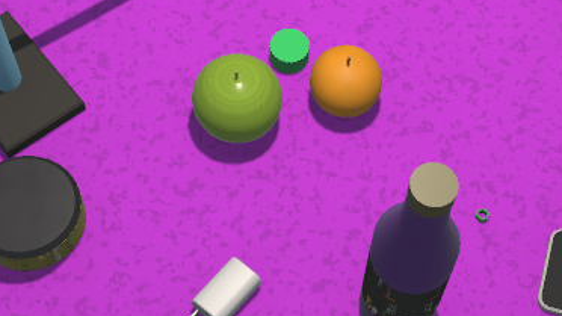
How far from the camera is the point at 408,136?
989mm

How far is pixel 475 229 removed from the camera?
953 mm

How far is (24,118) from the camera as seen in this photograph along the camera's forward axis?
97.5 cm

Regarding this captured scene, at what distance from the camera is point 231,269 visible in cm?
91.6

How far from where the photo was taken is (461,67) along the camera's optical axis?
3.342 feet

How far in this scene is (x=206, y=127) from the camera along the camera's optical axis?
954mm

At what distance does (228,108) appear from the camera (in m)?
0.931

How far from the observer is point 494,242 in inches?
37.34

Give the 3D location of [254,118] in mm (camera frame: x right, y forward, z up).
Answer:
(-20, 937, 31)
